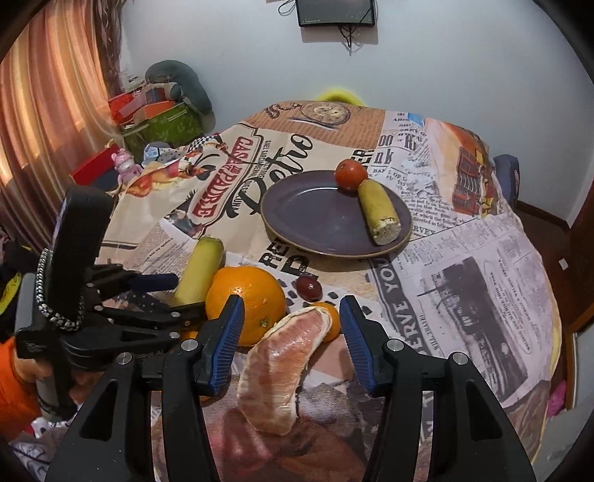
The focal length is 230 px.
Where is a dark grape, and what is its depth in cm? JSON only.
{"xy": [307, 287], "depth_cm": 21.3}
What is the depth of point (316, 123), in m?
0.50
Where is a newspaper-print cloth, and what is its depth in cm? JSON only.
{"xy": [463, 259], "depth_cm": 22.2}
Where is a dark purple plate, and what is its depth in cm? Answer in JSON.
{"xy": [316, 219], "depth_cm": 29.2}
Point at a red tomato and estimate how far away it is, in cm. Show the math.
Pixel: (351, 174)
Endpoints: (337, 166), (360, 184)
Apparent size = sqrt((360 - 337)**2 + (184 - 166)**2) = 29 px
Physical size ~ 4.2 cm
Depth = focal length * physical size / apparent size = 230 * 4.2 / 29 = 33.3 cm
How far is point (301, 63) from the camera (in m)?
1.01
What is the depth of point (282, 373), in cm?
14.4
